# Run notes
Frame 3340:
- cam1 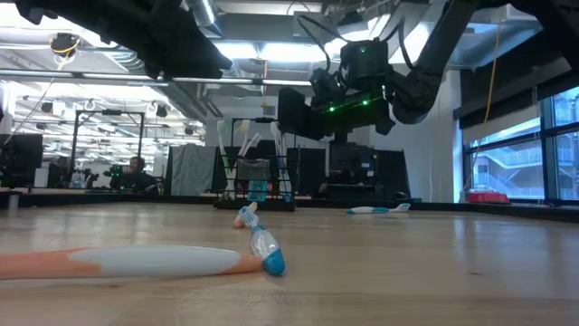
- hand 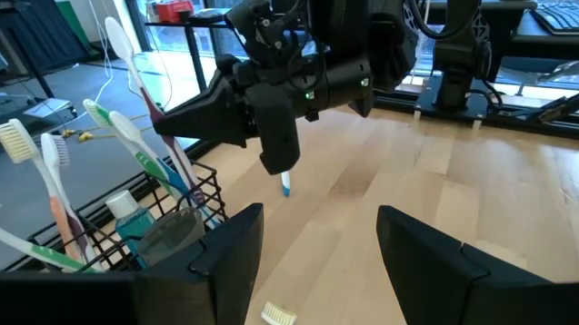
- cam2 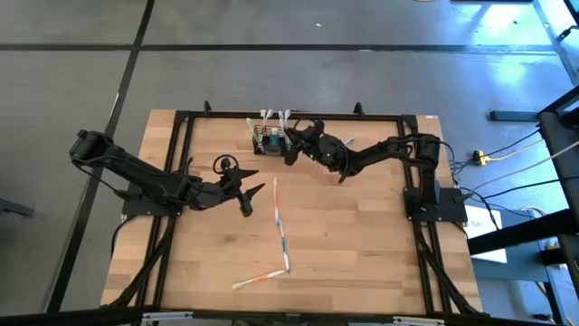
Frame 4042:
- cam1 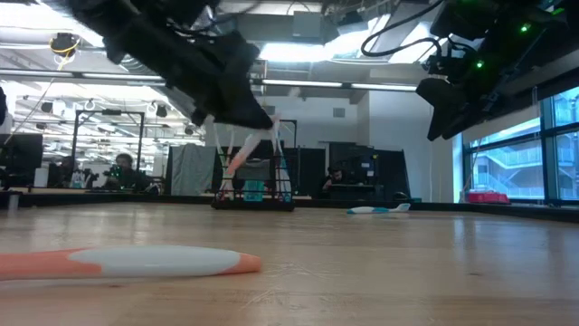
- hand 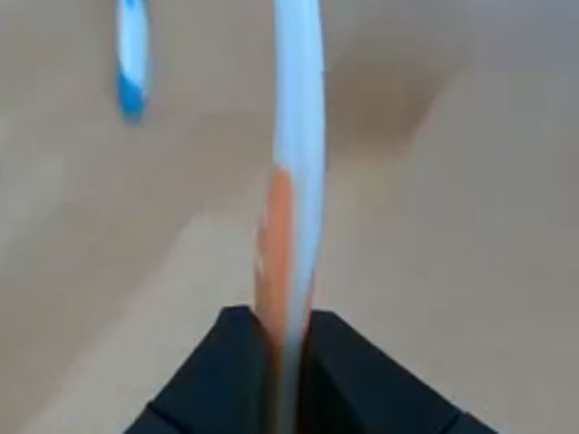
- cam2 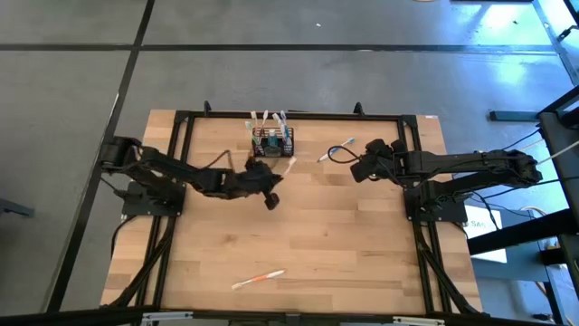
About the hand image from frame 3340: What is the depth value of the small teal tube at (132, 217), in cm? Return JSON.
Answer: {"answer_cm": 28.3}
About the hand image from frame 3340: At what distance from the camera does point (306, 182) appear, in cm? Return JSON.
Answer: {"answer_cm": 44.8}
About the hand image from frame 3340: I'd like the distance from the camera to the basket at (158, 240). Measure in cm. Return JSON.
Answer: {"answer_cm": 25.2}
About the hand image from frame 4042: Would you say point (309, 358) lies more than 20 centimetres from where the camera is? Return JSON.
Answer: {"answer": false}
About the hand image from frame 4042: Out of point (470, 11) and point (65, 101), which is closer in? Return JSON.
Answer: {"answer": "point (65, 101)"}
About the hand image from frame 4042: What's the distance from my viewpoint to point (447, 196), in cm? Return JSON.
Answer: {"answer_cm": 30.5}
